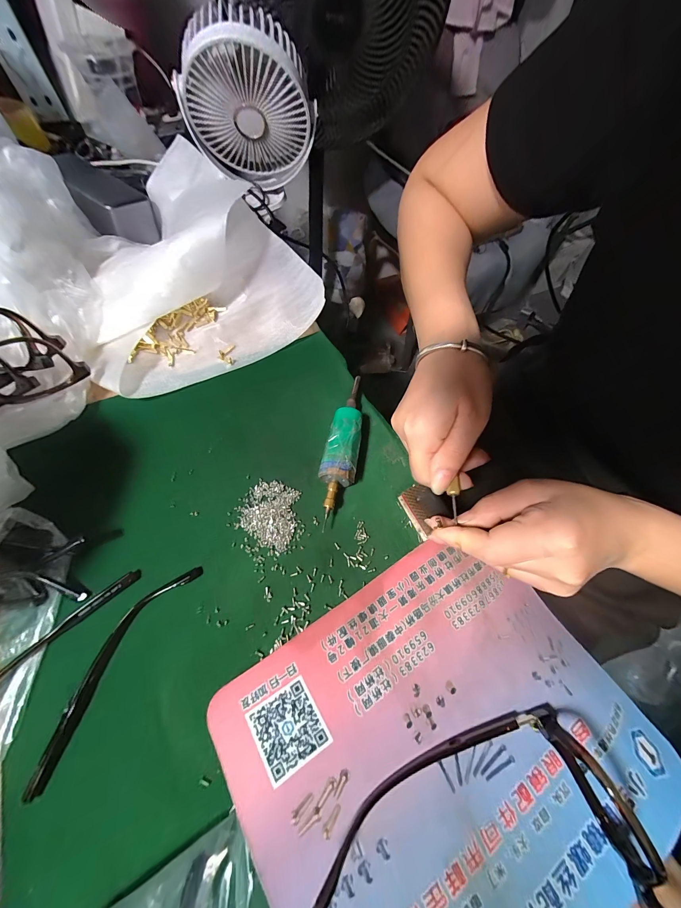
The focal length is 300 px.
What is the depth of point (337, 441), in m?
0.246
